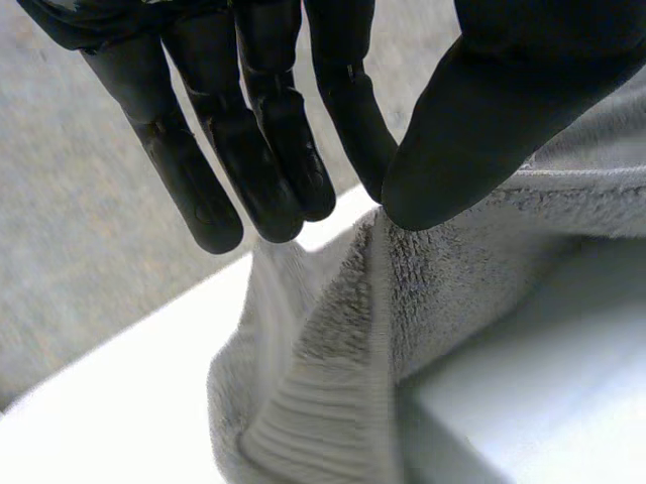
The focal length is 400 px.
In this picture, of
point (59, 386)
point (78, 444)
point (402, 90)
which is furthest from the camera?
point (402, 90)

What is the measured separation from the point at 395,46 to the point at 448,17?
0.130m

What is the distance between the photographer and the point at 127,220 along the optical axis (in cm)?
58.8

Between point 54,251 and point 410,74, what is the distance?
65.1 centimetres

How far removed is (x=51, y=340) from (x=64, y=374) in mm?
62

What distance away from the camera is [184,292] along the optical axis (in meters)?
0.633

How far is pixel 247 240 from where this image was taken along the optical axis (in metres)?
0.660

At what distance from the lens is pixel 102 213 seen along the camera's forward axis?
574 mm

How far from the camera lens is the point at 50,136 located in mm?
536

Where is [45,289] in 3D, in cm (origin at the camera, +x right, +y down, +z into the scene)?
(-39.9, 6.4, 56.4)

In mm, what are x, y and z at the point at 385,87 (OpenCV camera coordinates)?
(109, -283, 707)

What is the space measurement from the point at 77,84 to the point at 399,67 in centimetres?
51.4

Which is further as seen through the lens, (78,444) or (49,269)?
(49,269)

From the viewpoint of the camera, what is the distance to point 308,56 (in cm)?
64.8

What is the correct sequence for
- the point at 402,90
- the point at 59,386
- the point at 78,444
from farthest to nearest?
the point at 402,90 → the point at 59,386 → the point at 78,444

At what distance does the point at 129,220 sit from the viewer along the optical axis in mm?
589

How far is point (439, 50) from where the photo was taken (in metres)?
0.735

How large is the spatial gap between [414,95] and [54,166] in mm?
597

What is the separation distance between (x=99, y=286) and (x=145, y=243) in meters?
0.092

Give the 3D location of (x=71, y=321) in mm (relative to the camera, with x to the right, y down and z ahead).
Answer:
(-374, 112, 582)

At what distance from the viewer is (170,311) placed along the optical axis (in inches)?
22.78

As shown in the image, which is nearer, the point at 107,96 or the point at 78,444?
the point at 78,444

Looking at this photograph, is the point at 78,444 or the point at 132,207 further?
the point at 132,207
